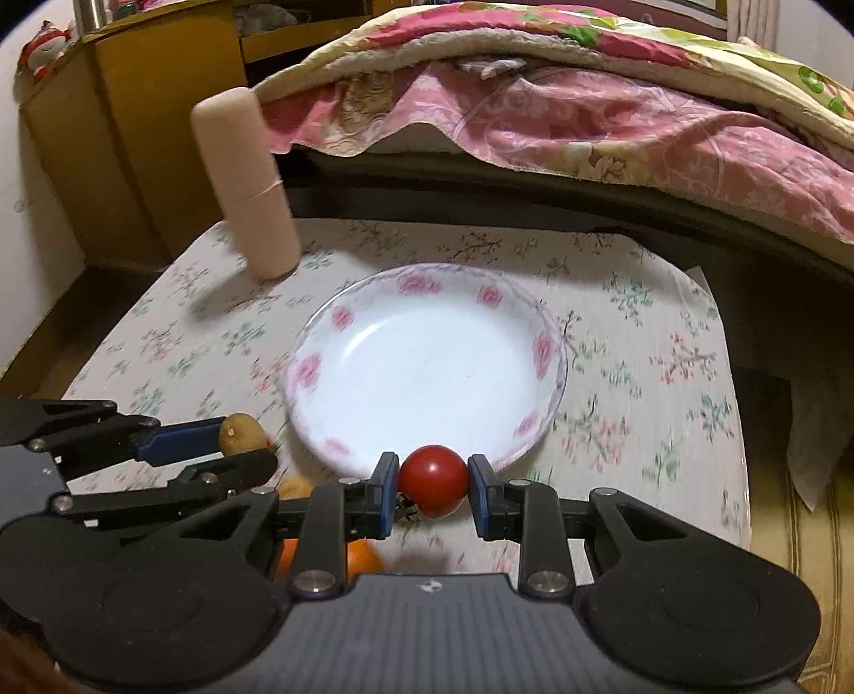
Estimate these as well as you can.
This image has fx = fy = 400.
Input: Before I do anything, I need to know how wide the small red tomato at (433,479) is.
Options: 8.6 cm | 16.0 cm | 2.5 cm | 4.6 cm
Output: 2.5 cm
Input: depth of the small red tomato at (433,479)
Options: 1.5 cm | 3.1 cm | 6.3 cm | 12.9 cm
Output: 12.9 cm
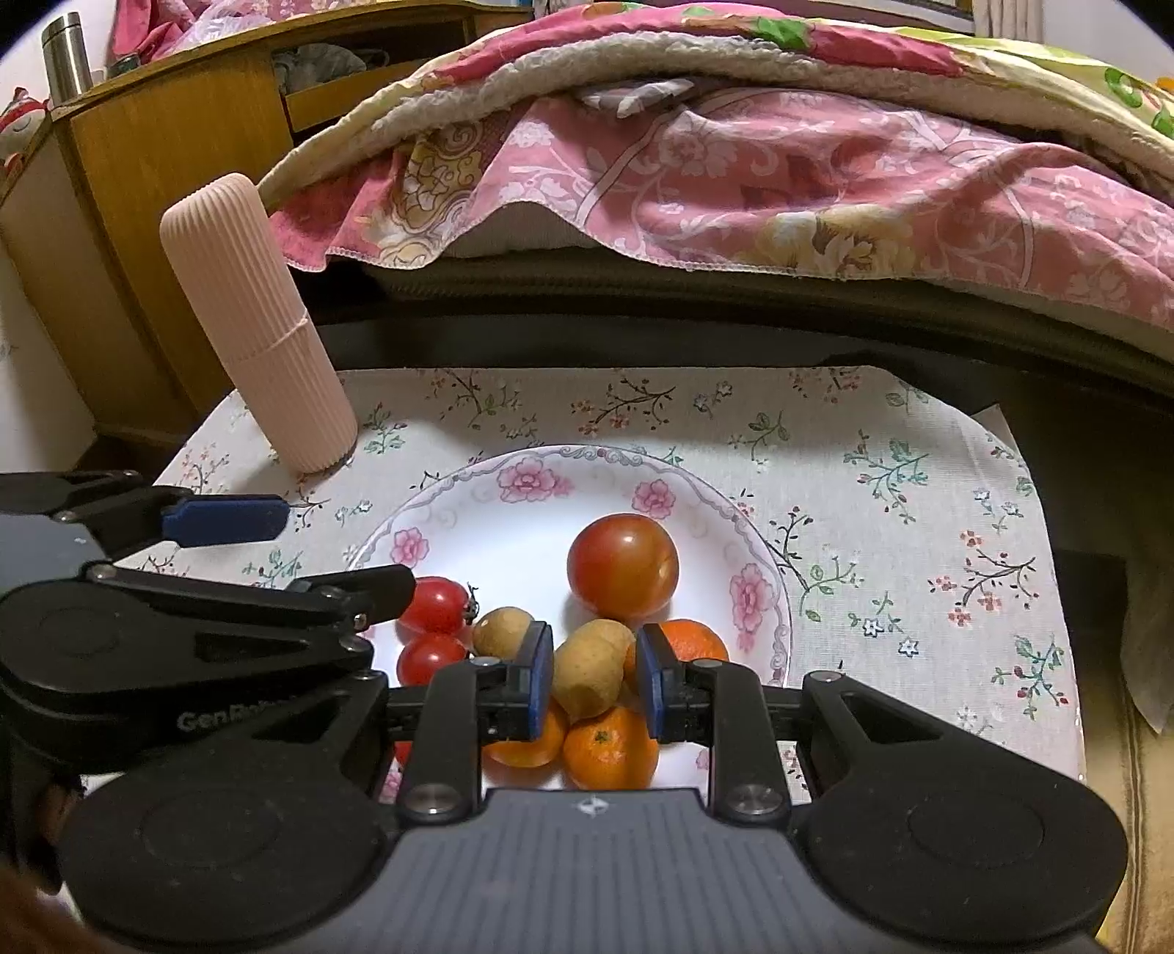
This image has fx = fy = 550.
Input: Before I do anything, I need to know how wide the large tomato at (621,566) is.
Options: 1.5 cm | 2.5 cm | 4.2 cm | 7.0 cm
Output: 4.2 cm
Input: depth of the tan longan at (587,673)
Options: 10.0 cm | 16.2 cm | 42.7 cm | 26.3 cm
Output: 16.2 cm
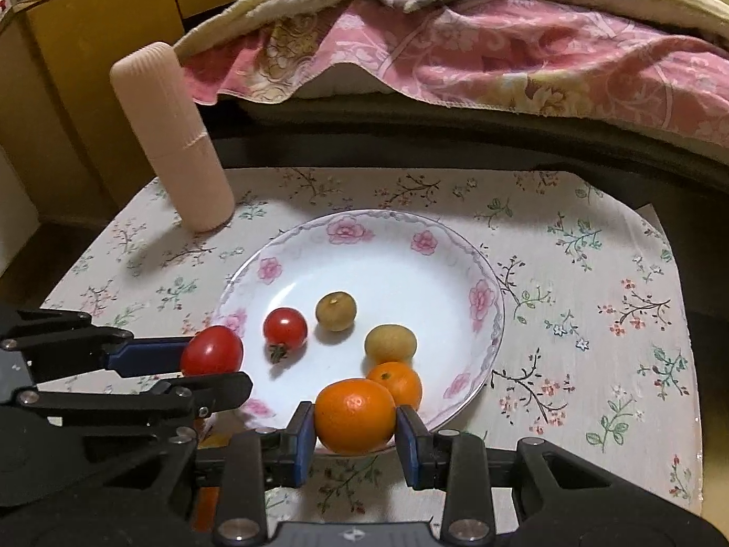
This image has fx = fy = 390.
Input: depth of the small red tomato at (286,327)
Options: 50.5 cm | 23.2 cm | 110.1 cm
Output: 23.2 cm
